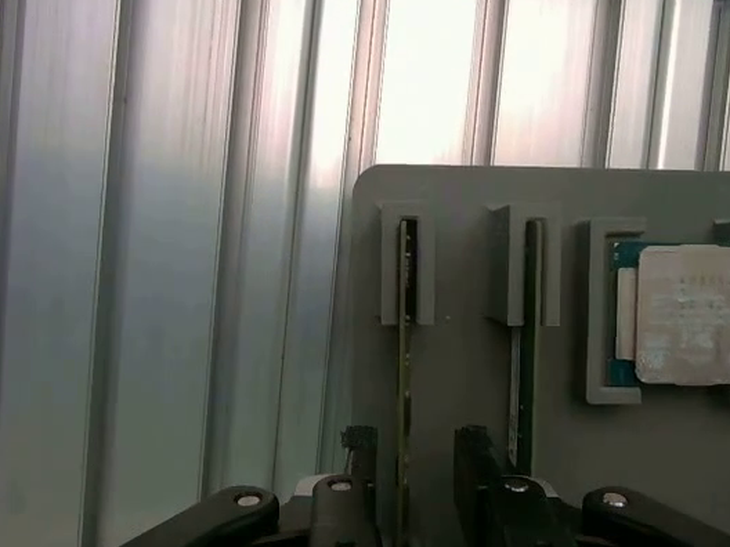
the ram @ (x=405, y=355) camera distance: 164 mm
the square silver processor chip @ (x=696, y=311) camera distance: 161 mm
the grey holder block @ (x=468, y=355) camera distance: 174 mm
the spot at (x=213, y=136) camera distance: 184 mm
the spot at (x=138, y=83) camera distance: 184 mm
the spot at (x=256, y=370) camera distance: 186 mm
